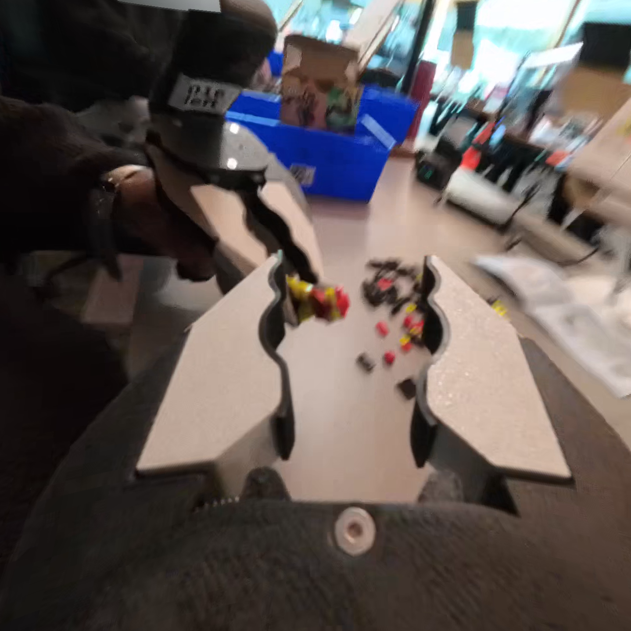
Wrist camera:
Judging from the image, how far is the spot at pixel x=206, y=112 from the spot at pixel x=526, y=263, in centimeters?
46.1

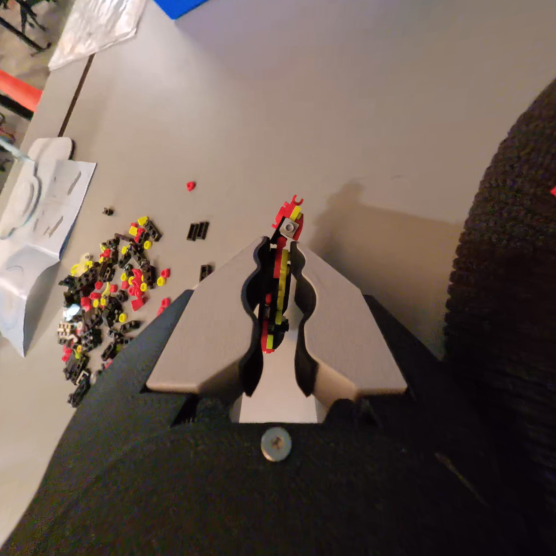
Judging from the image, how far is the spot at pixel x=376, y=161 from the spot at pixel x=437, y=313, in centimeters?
9.9

